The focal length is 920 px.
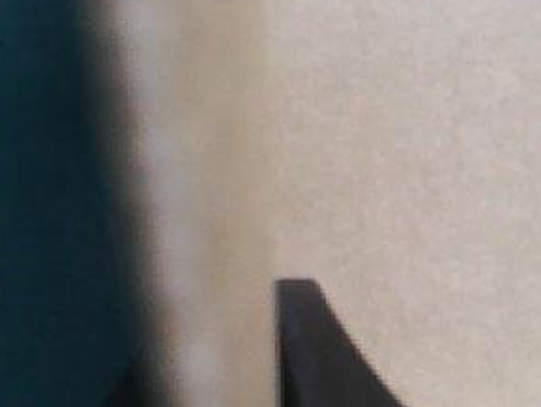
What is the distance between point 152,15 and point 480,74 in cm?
5.9

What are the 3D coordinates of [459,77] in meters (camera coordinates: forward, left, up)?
(0.165, -0.034, 0.022)

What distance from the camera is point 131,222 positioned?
0.170 metres

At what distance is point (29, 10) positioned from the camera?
0.506 ft

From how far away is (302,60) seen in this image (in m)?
0.160

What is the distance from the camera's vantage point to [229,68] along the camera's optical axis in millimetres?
160

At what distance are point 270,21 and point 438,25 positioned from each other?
3.0 cm

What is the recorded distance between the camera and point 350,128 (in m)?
0.165

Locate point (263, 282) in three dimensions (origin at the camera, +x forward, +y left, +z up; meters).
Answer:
(0.170, 0.001, -0.014)

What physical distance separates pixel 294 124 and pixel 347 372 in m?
0.076

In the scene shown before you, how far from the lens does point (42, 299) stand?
177 millimetres

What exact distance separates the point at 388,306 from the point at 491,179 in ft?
0.099

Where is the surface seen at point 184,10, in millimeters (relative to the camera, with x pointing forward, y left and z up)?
(155, 15, 33)

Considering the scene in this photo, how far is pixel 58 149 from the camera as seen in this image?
0.164m

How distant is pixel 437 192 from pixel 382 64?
0.086 ft

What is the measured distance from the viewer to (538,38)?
16.4cm

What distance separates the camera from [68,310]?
0.178m
